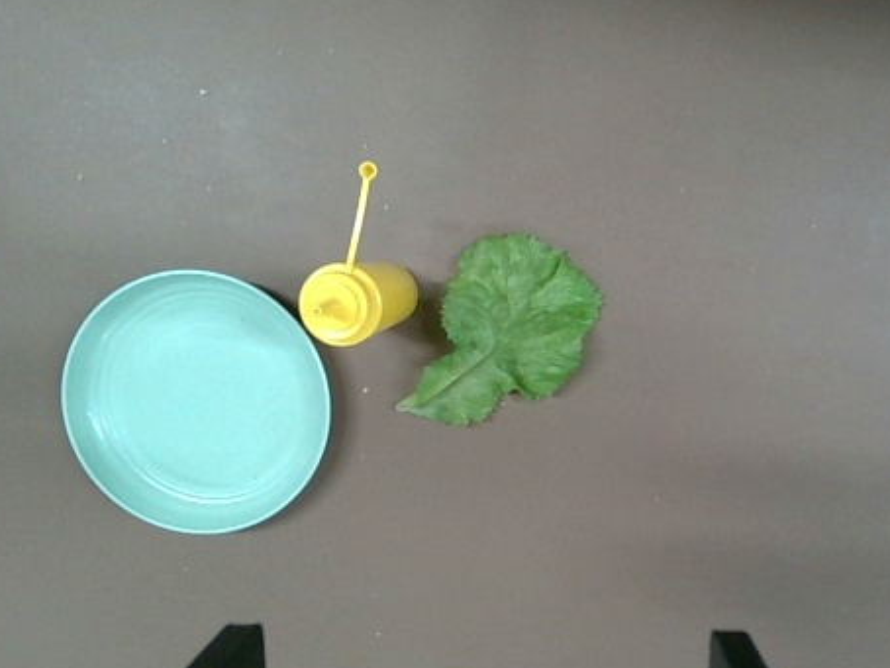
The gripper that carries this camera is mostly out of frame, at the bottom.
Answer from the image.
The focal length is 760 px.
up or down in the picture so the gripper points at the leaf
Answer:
Camera frame says up.
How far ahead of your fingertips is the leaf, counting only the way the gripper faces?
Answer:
Around 40.6 centimetres forward.
